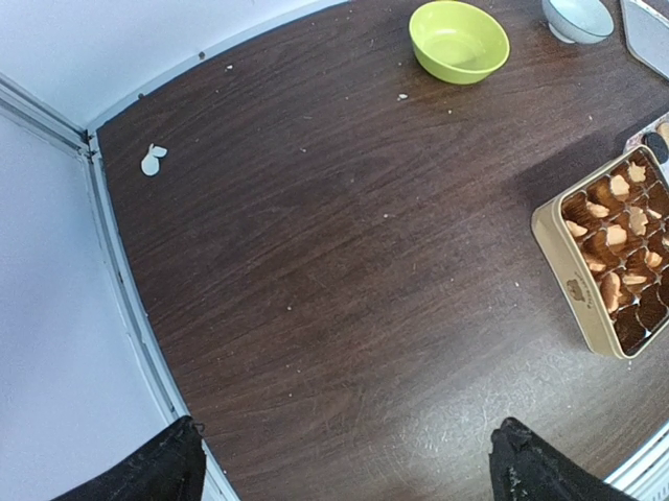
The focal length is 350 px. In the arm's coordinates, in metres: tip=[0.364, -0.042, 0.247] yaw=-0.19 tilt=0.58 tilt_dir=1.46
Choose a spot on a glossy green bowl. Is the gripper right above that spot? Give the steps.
Glossy green bowl: at (461, 44)
Spot straight below the gripper: (359, 356)
Error right in the image ≈ 0.126 m
Error up in the image ≈ 0.354 m
Image right, in the arm's axes = (cos(yaw), sin(yaw)) = (cos(-0.19), sin(-0.19)) = (0.982, -0.189)
Image up, in the arm's axes = (-sin(yaw), cos(yaw)) = (0.189, 0.982)
Move = error right · image right + error up · image up = 0.126 · (0.982, -0.189) + 0.354 · (0.189, 0.982) = (0.191, 0.324) m
Target = tip + move = (0.364, -0.042) + (0.191, 0.324) = (0.555, 0.282) m
Distance to move = √(0.191² + 0.324²) = 0.376 m
Lined up (within 0.02 m)? 0.376 ≥ 0.02, so no
